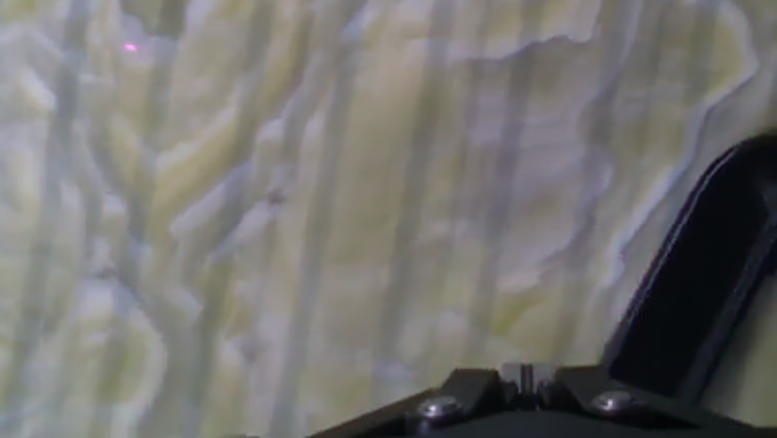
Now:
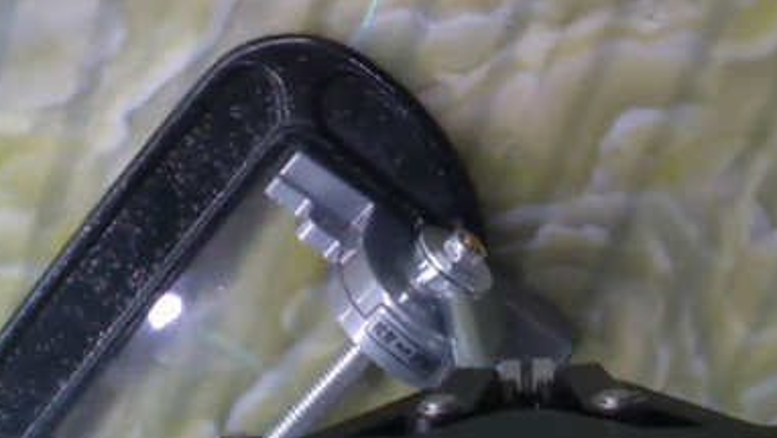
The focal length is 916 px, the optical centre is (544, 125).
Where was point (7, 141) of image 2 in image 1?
[517, 298]
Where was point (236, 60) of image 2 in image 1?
[719, 170]
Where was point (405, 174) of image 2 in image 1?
out of view
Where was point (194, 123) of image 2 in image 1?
[694, 236]
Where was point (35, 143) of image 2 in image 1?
[543, 294]
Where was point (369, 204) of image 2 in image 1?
out of view
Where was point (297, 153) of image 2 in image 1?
out of view
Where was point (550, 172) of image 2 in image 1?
out of view
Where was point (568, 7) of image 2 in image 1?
out of view
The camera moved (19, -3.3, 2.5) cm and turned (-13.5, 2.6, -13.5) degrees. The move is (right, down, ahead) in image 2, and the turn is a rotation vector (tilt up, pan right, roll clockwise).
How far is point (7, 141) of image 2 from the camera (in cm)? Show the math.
In image 1: (517, 298)
Lens distortion: small
Corrected for the turn = (517, 298) rotated by (13.5, -2.6, 13.5) degrees = (462, 66)
Parallax in x = 462 - 7 = 455 px
Pixels from centre = 462 - 544 = -82 px
Depth = (focal length * move right - pixels from centre * move ahead) / parallax = (916 * 19 - (-82) * 2.5) / 455 = (17404 - (-205)) / 455 = 17609 / 455 = 38.7 cm
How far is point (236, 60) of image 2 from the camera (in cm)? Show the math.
In image 1: (719, 170)
Lens distortion: small
Corrected for the turn = (719, 170) rotated by (13.5, -2.6, 13.5) degrees = (688, -10)
Parallax in x = 688 - 236 = 452 px
Pixels from centre = 688 - 544 = 144 px
Depth = (focal length * move right - pixels from centre * move ahead) / parallax = (916 * 19 - 144 * 2.5) / 452 = (17404 - 360) / 452 = 17044 / 452 = 37.7 cm
